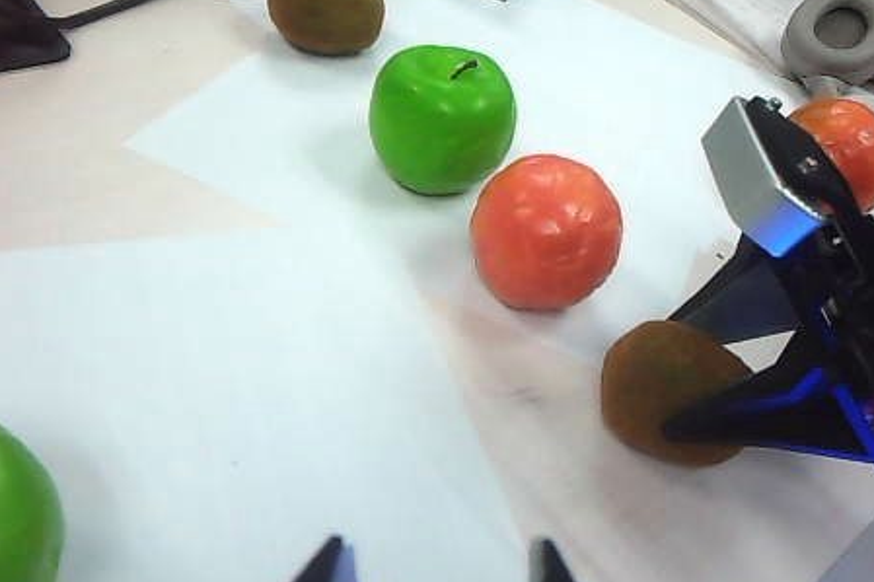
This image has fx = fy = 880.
How far forward until the jaws are level with the apple near (442, 100)?
Answer: Around 35.4 centimetres.
